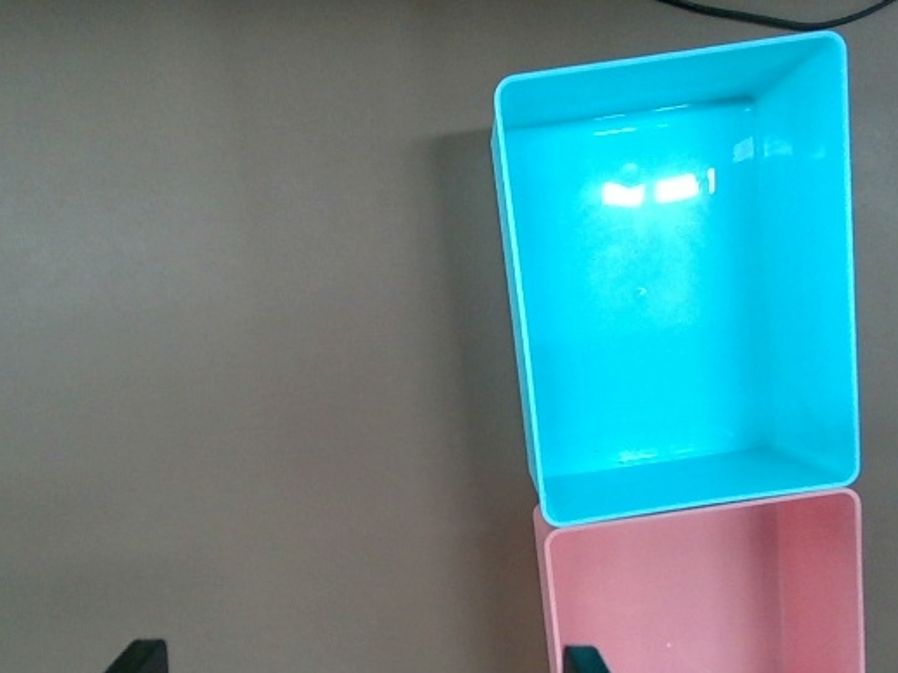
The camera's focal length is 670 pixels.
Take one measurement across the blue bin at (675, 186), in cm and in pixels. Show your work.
Actual size ≈ 32.4 cm
Edge pixels: (663, 56), (715, 502)
Apparent size = √((715 − 663)² + (502 − 56)²) = 449 px
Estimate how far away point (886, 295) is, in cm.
57.6
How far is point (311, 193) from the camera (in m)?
0.556
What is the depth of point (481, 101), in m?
0.547
